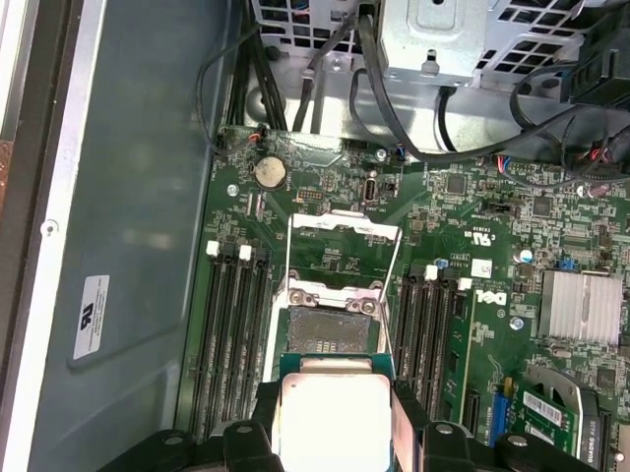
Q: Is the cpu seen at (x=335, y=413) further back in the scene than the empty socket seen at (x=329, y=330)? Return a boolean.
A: false
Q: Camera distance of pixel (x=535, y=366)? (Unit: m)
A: That's 0.221 m.
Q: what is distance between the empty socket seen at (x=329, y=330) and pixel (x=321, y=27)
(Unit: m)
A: Around 0.193 m, point to point.
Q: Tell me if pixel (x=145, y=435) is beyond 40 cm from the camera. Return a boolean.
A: false
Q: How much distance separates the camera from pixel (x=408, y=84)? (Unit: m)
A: The depth is 0.277 m.
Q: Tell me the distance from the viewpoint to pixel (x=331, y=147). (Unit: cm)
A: About 26.0 cm from the camera.
